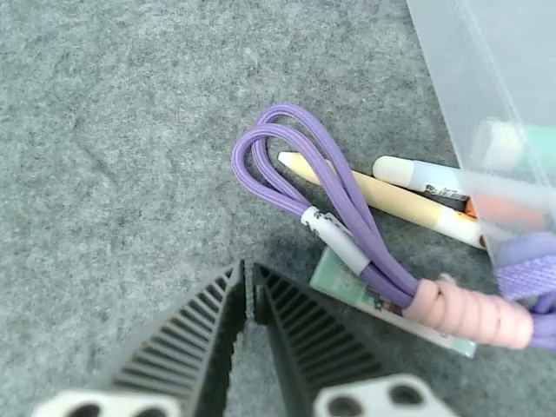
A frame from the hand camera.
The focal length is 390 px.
Query: How much distance lies between the small green card at (347, 283) and the yellow pen at (382, 195), point to point? (Unit: cm) Digits only.
Result: 3.9
Query: Which is closer: the white marker at (434, 179), the pink coil at (469, 308)?
Result: pink coil
Query: Which one is less deep in the scene, point (342, 255) or point (301, 95)?
Result: point (342, 255)
